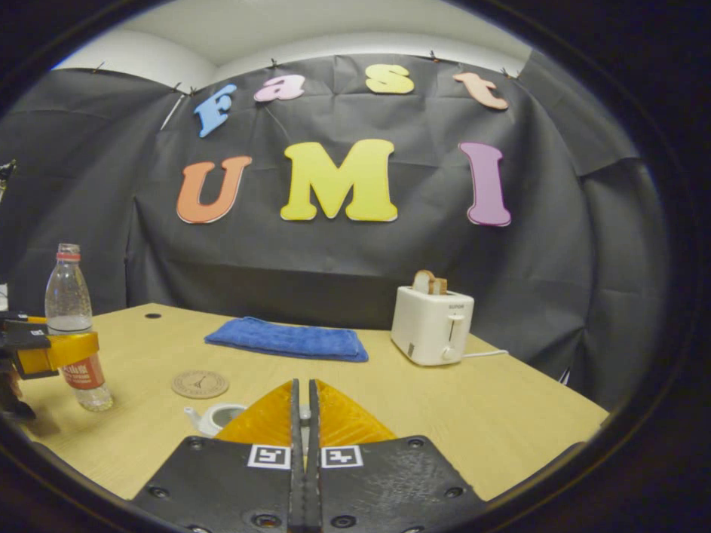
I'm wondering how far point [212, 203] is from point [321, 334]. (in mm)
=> Straight line: 605 mm.
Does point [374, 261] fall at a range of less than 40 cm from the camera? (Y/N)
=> N.
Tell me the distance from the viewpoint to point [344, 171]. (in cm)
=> 69.3 cm, roughly.
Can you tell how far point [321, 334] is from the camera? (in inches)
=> Roughly 22.8 in from the viewpoint.
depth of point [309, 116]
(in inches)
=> 28.0 in.
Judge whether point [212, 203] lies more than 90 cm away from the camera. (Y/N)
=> N.
